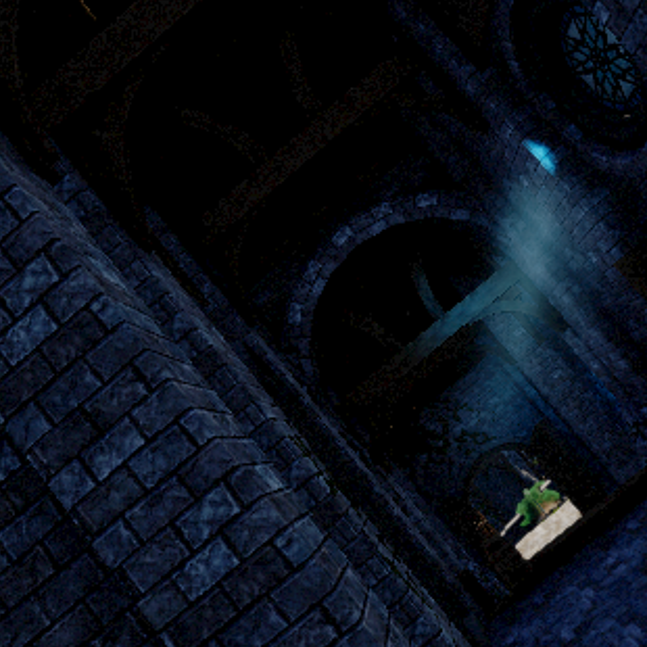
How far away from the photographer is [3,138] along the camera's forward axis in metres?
4.18

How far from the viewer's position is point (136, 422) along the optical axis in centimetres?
327

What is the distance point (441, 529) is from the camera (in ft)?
56.5

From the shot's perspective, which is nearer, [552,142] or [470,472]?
[552,142]

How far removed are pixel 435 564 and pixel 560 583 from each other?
157cm

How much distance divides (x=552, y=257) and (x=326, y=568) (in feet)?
32.0

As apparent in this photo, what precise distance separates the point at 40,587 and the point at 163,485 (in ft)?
3.34

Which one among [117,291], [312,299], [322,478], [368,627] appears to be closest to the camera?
[368,627]

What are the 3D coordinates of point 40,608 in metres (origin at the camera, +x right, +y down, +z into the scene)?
(-1.53, 1.55, 3.46)

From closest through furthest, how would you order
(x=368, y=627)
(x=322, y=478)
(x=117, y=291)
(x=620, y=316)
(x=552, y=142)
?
(x=368, y=627) < (x=117, y=291) < (x=322, y=478) < (x=552, y=142) < (x=620, y=316)

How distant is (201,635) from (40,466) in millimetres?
1164

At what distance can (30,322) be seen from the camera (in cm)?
343

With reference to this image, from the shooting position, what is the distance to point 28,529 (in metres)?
3.54

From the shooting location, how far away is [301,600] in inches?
119

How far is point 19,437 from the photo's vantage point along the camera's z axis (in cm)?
334

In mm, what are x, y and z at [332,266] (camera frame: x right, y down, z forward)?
(172, -960, 12442)

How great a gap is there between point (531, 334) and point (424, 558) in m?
11.3

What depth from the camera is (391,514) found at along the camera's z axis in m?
8.54

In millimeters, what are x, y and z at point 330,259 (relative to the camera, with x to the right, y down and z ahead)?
(134, -1074, 12465)

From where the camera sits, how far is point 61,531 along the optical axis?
3519mm

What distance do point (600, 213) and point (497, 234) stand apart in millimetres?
3386

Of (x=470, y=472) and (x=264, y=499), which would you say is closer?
(x=264, y=499)
